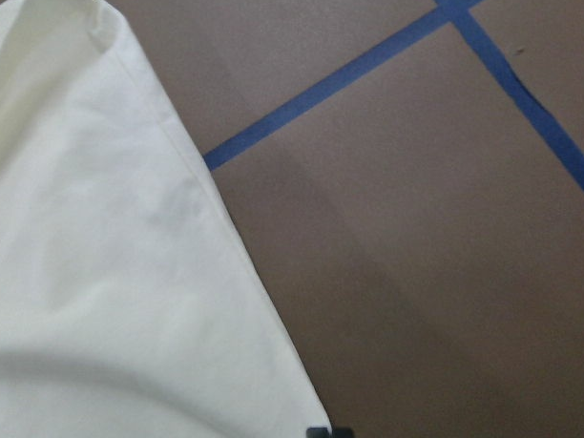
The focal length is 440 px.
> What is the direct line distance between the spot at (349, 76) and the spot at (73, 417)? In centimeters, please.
21.4
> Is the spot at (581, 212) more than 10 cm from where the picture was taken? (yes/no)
yes
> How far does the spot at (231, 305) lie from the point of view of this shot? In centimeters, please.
20.8
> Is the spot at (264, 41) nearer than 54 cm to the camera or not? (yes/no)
yes
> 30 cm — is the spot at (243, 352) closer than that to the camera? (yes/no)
yes
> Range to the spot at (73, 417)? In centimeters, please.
21.1
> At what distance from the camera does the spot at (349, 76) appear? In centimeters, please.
22.1
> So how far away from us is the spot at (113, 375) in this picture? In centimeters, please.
20.8
